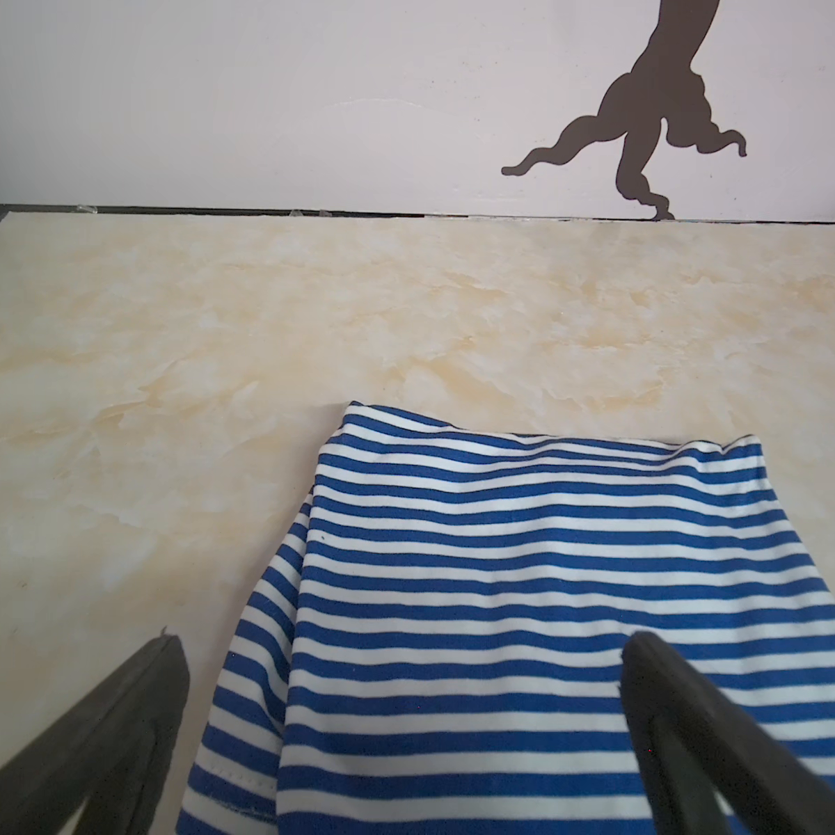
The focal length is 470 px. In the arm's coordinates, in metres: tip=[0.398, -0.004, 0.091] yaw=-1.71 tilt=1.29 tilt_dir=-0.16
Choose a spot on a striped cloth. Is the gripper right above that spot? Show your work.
Striped cloth: pixel (476, 561)
Spot straight below the gripper: (376, 767)
Offset right in the image: about 0.040 m
Offset up in the image: about 0.067 m
Image right, in the arm's axes = (cos(yaw), sin(yaw)) = (cos(-1.71), sin(-1.71)) = (-0.139, -0.990)
Image up, in the arm's axes = (-sin(yaw), cos(yaw)) = (0.990, -0.139)
Move = offset right * image right + offset up * image up = 0.040 * (-0.139, -0.990) + 0.067 * (0.990, -0.139) = (0.061, -0.049) m
New position = tip + move = (0.398, -0.004) + (0.061, -0.049) = (0.459, -0.053) m
Length of the move = sqrt(0.061^2 + (-0.049)^2) = 0.078 m
Lined up (within 0.02 m)? 0.078 >= 0.02, so no
